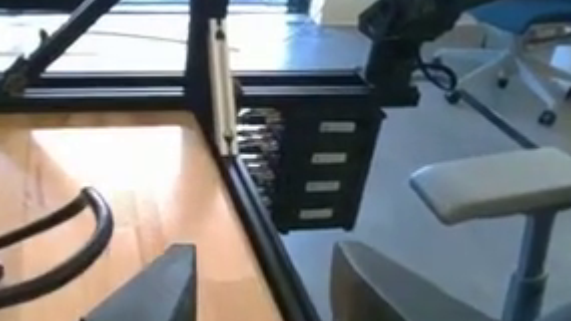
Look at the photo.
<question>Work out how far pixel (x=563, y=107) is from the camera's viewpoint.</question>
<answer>Looks like 10.2 feet.</answer>
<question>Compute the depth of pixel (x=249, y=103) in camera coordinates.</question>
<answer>About 2.6 feet.</answer>
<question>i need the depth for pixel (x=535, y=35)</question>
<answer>9.4 feet from the camera.</answer>
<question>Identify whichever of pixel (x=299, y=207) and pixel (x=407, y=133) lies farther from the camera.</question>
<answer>My answer is pixel (x=407, y=133).</answer>
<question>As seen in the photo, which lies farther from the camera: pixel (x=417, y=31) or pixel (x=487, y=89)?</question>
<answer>I'd go with pixel (x=487, y=89).</answer>
